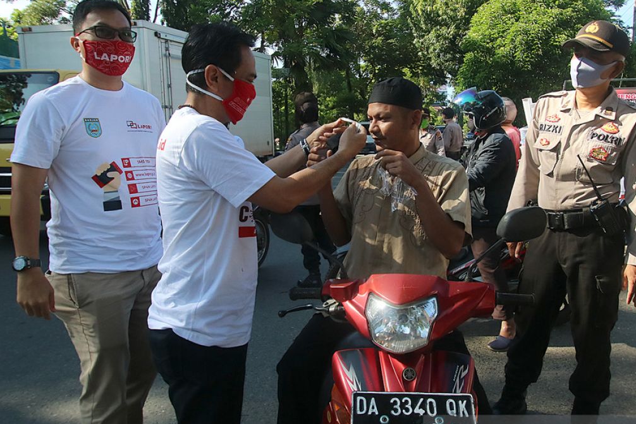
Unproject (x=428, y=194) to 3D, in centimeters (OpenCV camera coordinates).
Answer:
(39, -6, 195)

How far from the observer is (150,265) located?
2.37m

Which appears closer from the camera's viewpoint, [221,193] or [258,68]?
[221,193]

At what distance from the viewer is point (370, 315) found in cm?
170

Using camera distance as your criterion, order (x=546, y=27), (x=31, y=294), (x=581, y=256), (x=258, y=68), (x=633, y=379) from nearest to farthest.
1. (x=31, y=294)
2. (x=581, y=256)
3. (x=633, y=379)
4. (x=258, y=68)
5. (x=546, y=27)

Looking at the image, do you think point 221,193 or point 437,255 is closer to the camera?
point 221,193

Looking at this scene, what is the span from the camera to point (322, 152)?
82.3 inches

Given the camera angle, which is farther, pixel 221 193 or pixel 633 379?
pixel 633 379

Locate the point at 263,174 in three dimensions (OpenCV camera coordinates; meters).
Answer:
(-0.17, -0.12, 1.72)

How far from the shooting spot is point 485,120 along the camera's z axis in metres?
4.19

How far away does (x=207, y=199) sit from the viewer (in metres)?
1.75

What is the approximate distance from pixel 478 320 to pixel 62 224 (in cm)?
343

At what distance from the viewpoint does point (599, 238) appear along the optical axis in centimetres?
260

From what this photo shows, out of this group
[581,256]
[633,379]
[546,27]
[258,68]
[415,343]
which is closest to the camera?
[415,343]

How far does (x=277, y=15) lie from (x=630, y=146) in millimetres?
19612

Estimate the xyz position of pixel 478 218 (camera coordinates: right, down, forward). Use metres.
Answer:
(1.23, 0.05, 4.18)

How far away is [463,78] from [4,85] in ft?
61.3

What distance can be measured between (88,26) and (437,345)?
6.43 feet

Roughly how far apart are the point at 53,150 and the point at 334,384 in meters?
1.40

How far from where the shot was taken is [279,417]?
2105mm

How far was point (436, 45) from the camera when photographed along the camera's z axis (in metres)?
26.8

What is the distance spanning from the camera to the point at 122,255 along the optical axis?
2248 mm

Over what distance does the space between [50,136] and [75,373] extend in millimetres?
2207
